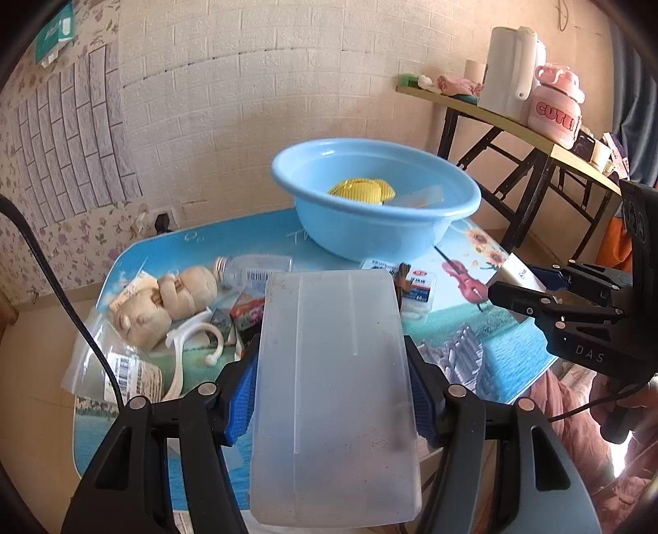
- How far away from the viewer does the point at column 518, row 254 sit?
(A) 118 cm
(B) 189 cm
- (A)
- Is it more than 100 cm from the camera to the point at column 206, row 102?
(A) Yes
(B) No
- (B)
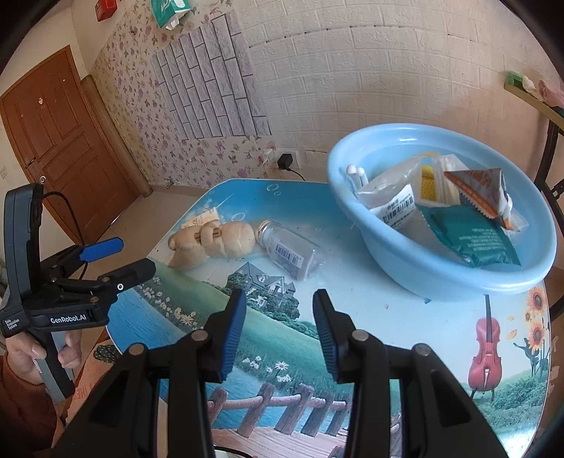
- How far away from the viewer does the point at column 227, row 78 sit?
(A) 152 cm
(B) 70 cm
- (B)
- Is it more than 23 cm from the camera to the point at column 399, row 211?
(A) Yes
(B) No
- (B)
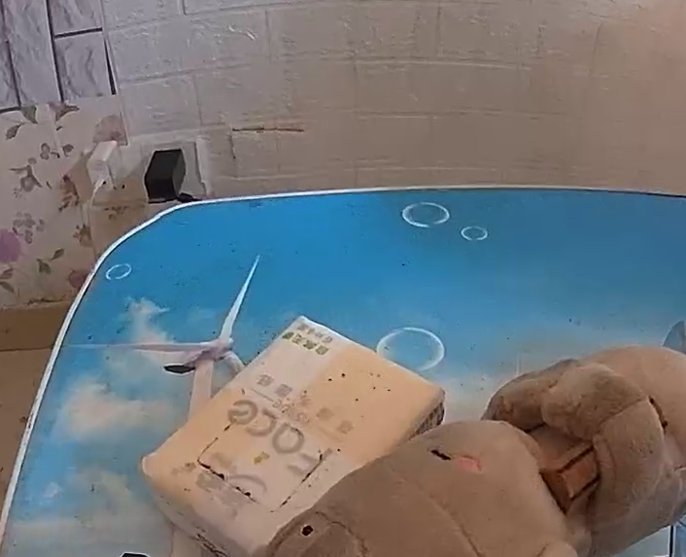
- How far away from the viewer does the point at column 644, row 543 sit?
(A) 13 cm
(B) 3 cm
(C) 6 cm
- (A)
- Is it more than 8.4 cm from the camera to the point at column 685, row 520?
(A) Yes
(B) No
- (A)
